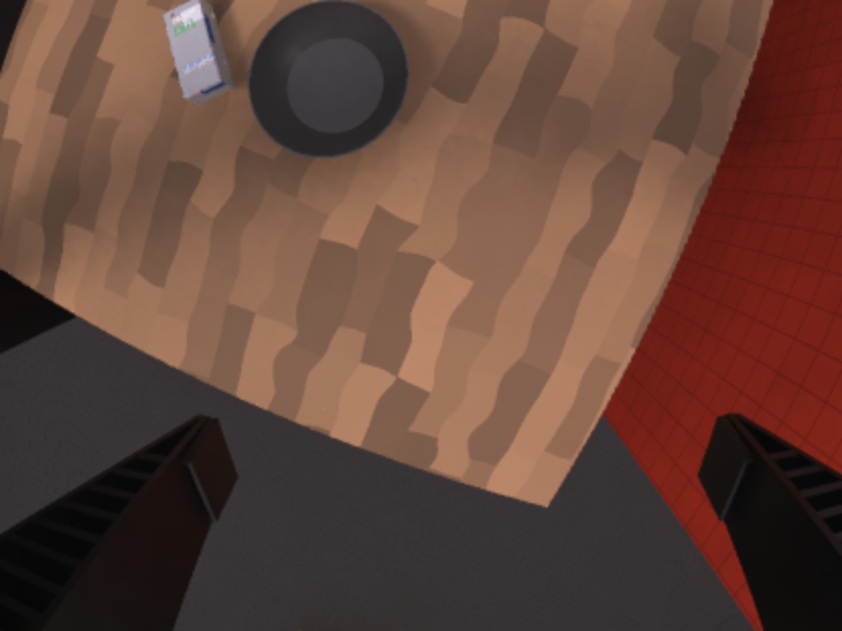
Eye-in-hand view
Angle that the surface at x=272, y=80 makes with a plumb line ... 37°
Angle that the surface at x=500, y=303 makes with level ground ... 0°
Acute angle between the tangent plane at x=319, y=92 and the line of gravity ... 90°
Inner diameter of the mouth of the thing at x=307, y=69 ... 9.0 centimetres
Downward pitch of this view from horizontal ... 74°
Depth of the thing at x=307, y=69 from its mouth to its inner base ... 2.6 centimetres
